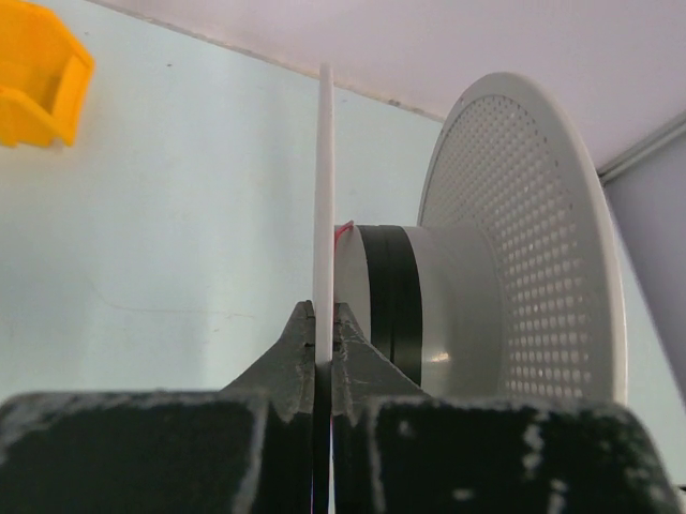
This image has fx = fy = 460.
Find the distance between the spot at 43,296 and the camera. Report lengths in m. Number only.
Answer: 0.399
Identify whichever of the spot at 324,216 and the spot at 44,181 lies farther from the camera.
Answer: spot at 44,181
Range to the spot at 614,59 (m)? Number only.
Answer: 0.732
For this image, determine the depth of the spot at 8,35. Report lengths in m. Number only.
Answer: 0.446
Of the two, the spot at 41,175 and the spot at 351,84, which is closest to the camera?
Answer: spot at 41,175
